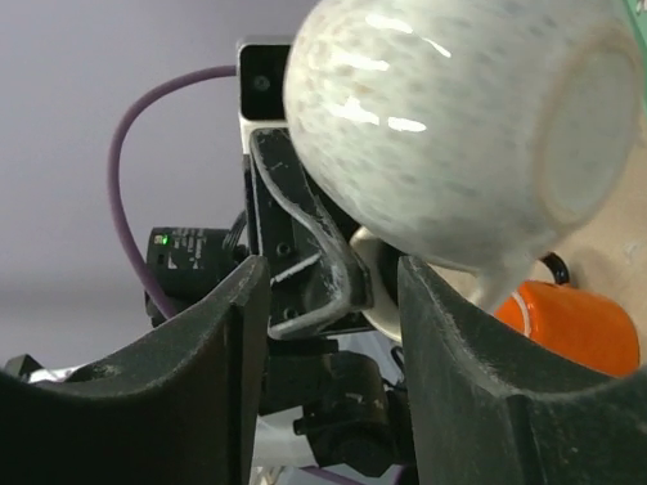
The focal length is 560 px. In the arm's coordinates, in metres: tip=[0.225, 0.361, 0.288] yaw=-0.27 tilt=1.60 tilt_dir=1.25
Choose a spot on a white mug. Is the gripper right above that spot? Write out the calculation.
White mug: pixel (463, 77)
Spot straight below the gripper: right of the picture
Offset right in the picture ~ 0.054 m (as if seen from straight overhead; perspective puts the point's pixel left of the landing spot)
Offset up in the picture ~ 0.022 m
Picture right, in the arm's axes = (cos(yaw), sin(yaw)) = (cos(-0.27), sin(-0.27)) = (0.964, -0.267)
Picture up, in the arm's axes = (-sin(yaw), cos(yaw)) = (0.267, 0.964)
Move = offset right * picture right + offset up * picture up = 0.054 * (0.964, -0.267) + 0.022 * (0.267, 0.964) = (0.058, 0.007) m
Target = tip + move = (0.225, 0.361) + (0.058, 0.007) = (0.283, 0.368) m
Distance to move = sqrt(0.058**2 + 0.007**2) = 0.058 m
Lined up (within 0.02 m)? 0.058 >= 0.02, so no
